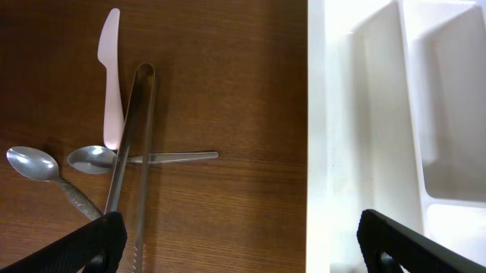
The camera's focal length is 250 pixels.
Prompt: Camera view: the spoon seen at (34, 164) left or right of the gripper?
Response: left

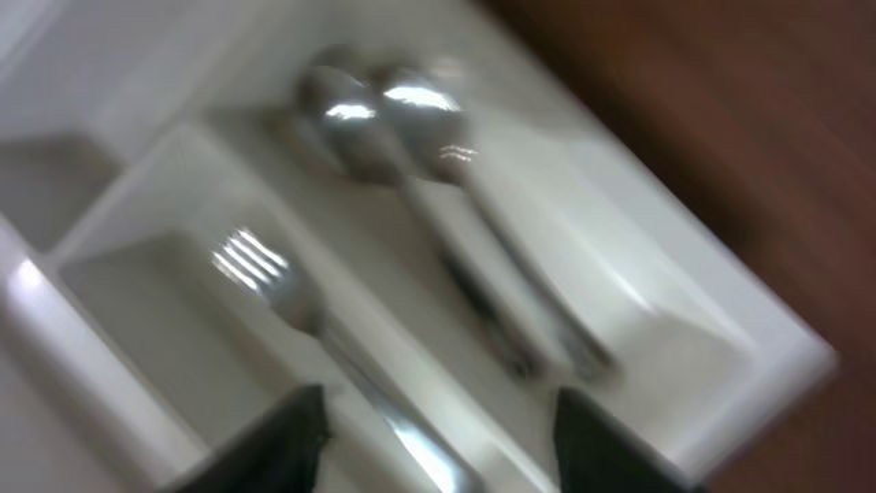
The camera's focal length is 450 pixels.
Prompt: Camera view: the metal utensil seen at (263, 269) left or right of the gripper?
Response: left

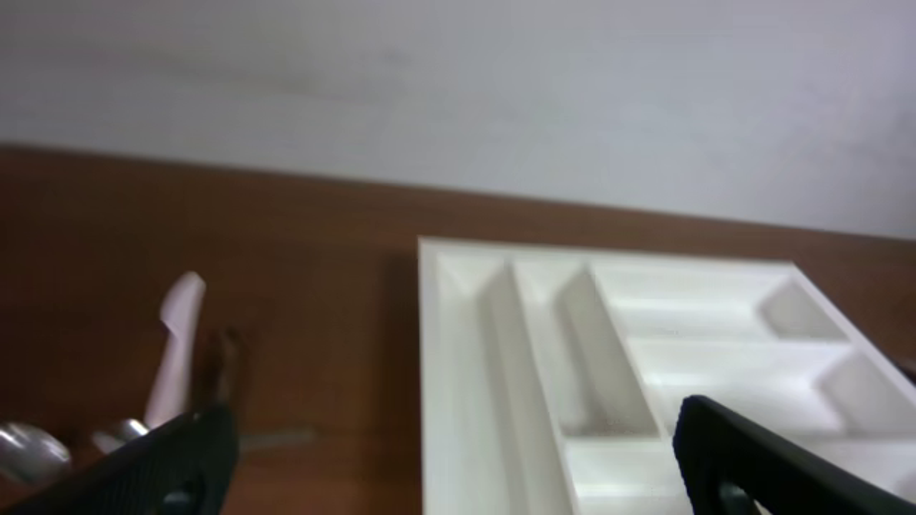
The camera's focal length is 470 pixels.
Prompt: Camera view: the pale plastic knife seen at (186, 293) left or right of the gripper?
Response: left

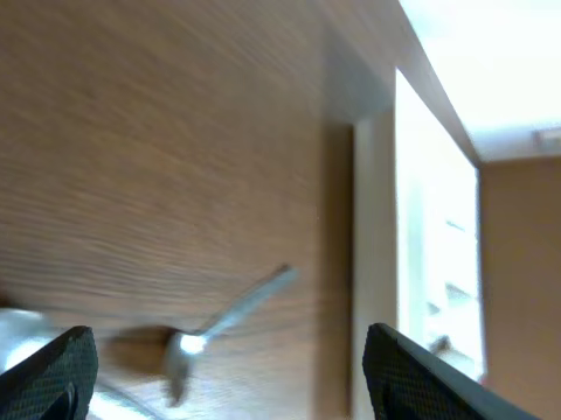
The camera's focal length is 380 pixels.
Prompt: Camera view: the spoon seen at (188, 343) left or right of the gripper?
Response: left

